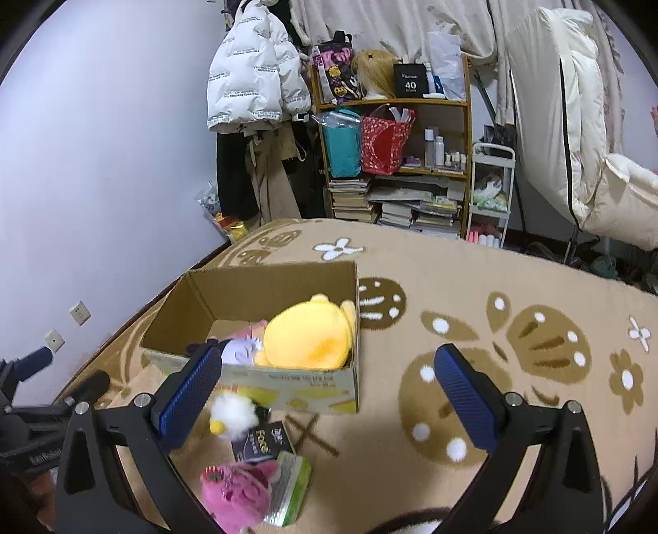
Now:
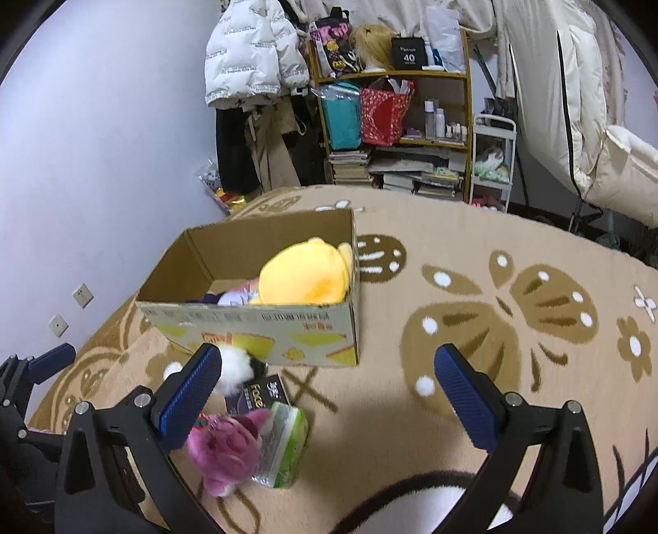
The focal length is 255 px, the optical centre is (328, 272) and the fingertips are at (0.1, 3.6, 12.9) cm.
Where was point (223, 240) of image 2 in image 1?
[225, 284]
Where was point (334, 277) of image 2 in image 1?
[337, 336]
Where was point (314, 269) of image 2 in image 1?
[318, 330]
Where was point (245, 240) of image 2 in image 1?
[247, 286]
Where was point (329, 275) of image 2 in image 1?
[333, 335]
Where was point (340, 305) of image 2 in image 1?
[344, 369]
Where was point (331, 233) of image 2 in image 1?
[334, 287]
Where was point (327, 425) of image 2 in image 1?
[329, 468]
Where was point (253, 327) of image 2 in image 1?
[259, 382]
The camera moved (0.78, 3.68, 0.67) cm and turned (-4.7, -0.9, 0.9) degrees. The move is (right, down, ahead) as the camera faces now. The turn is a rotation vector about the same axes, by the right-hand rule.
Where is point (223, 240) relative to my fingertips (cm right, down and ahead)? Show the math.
In image 1: (225, 284)
Lens distortion: too large to triangulate
Depth by eye ~ 33.5 cm
Right of the camera ~ -14.7 cm
Down from the camera ~ -4.5 cm
From the fingertips = (right, down, depth) - fingertips = (-14.7, -4.5, 33.5) - (0.1, 3.6, 12.9) = (-14.8, -8.1, 20.6) cm
Would the fingertips close on that exact spot? no
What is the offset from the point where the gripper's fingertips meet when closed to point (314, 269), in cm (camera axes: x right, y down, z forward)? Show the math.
In image 1: (318, 330)
Lens distortion: small
Corrected for the turn = (318, 330) rotated by (4.7, 0.9, -0.9) degrees = (323, 308)
Disparity in y = 308 - 269 = 39 px
Pixels from centre = 308 - 272 = 36 px
Depth = (focal length * move down - pixels from centre * move ahead) / disparity = (255 * 3.68 - 36 * 0.67) / 39 = (938.4 - 24.12) / 39 = 914.28 / 39 = 23.4 cm
Right of the camera = (x - centre x) * depth / focal length = (314 - 328) * 23.4 / 255 = -1.3 cm
Down from the camera = (y - centre y) * depth / focal length = (269 - 272) * 23.4 / 255 = -0.3 cm
From the fingertips = (right, down, depth) - fingertips = (-1.3, -0.3, 23.4) - (0.1, 3.6, 12.9) = (-1.4, -3.9, 10.5) cm
Would the fingertips close on that exact spot? no
